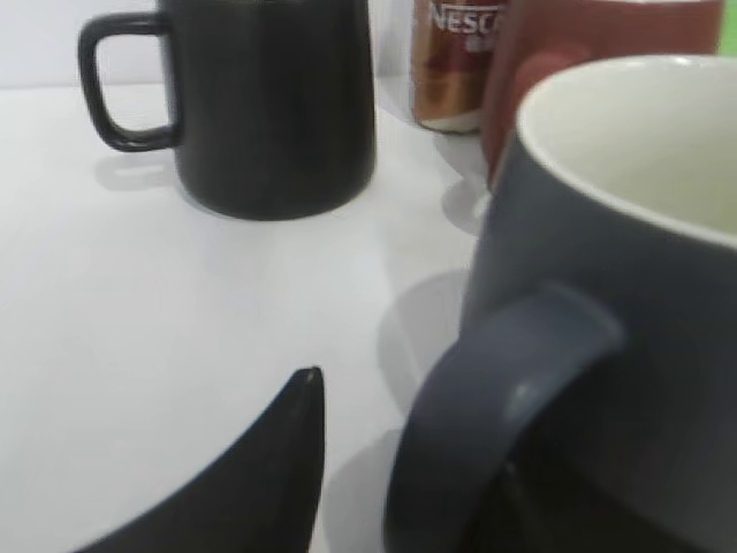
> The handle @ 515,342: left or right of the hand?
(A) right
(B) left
A
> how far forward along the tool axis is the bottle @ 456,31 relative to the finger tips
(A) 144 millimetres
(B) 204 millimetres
B
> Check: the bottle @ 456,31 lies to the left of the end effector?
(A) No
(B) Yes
A
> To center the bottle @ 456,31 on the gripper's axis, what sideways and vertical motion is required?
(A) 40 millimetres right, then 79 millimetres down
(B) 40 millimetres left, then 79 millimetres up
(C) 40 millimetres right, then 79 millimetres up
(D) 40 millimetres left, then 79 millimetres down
C
